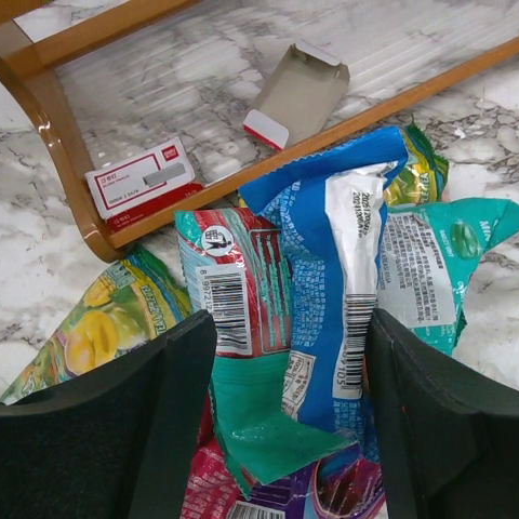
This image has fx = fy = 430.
[request] What's the remaining forward stroke to the blue packet seen at column 320, row 270? Reply in plain English.
[reply] The blue packet seen at column 320, row 270: 0.6 cm.
[request] How far to go forward till I'm level with the teal packet seen at column 436, row 253? Reply in plain English.
[reply] Estimated 2.7 cm.
[request] how far left-right is the green-yellow packet seen at column 94, row 341 relative to the hand
Reply in plain English.
[reply] Best guess: 10.9 cm left.
[request] Give me the range from the camera to the red packet seen at column 224, row 291. Reply in plain English.
[reply] 15.8 cm or so.
[request] How far left or right of the fingertips is the blue packet seen at column 320, row 270? Reply in plain English.
[reply] About 1.1 cm right.
[request] How far does the camera sit from the green-yellow packet seen at column 94, row 341? Reply in plain English.
[reply] Its depth is about 22.9 cm.
